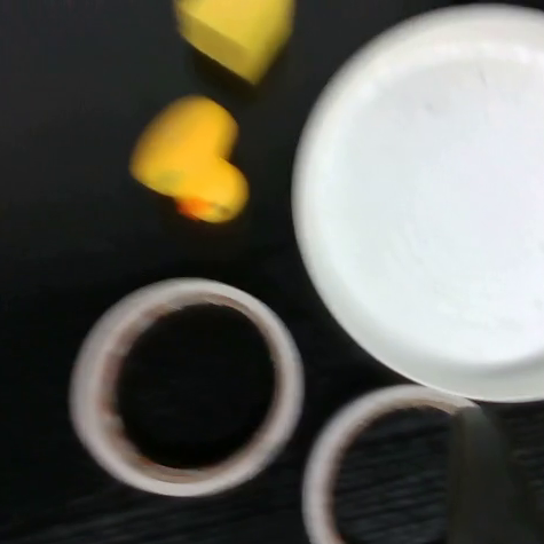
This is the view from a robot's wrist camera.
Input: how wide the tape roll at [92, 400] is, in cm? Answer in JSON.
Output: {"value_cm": 10.9}
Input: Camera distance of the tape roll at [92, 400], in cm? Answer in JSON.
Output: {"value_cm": 32.4}
